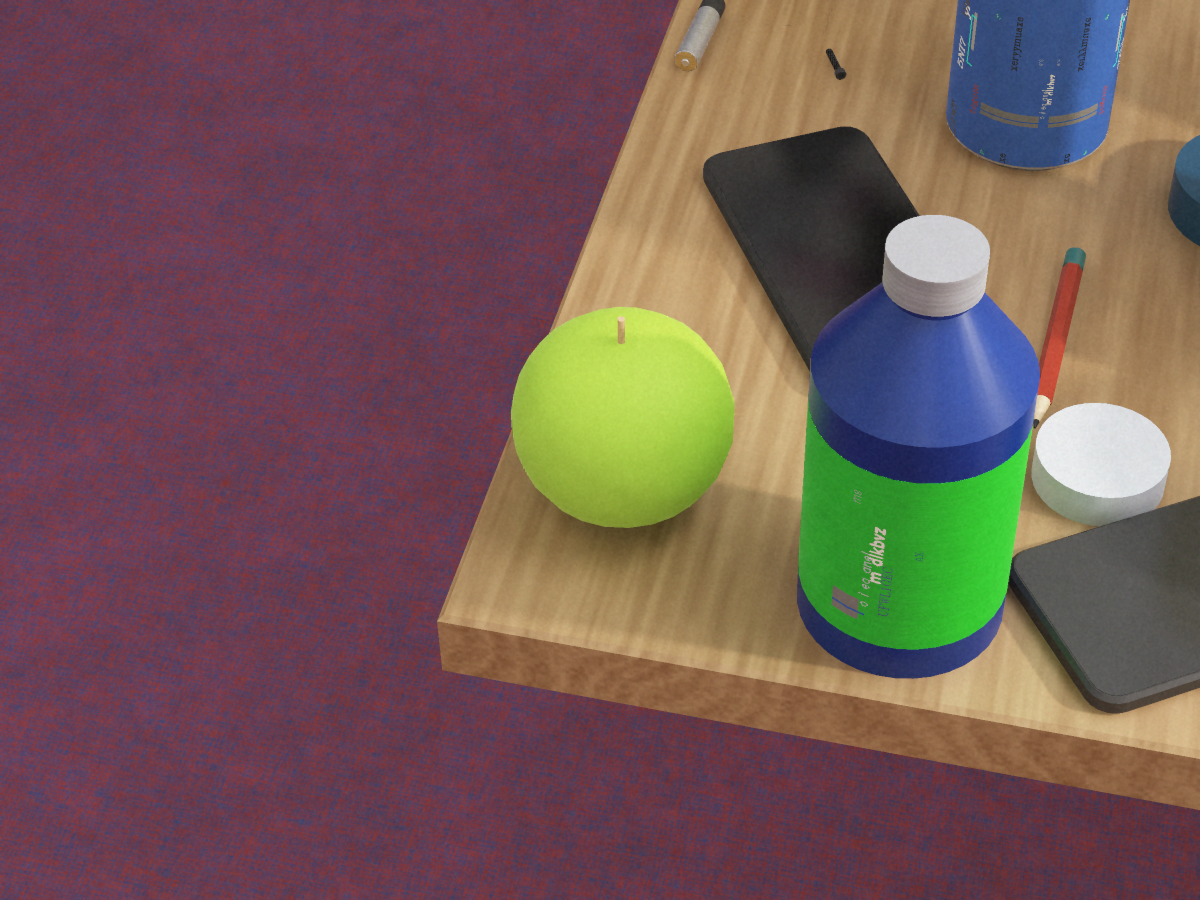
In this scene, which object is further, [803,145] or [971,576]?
[803,145]

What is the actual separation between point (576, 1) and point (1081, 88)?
1337 mm

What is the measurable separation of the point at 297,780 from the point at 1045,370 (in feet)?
2.78

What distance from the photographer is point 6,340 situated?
188.4 cm

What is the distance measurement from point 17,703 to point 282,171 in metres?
0.60

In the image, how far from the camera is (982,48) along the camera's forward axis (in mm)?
907

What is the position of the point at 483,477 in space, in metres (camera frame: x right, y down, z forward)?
(-0.088, 0.021, 1.765)

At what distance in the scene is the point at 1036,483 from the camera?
0.81 meters

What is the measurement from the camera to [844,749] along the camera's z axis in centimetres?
157.9

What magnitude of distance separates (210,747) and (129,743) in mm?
56

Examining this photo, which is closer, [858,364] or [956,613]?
[858,364]

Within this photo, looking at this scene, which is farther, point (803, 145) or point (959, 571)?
point (803, 145)

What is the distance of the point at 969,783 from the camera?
1.56 m

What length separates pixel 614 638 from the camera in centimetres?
77.3

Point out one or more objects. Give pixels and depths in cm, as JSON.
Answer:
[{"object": "bolt", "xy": [836, 65], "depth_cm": 98.6}, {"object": "cap", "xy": [1100, 463], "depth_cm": 80.4}]

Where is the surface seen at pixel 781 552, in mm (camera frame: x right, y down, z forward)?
(62, 35, 798)

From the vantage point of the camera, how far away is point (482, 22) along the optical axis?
7.147ft

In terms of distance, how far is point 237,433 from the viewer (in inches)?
71.01
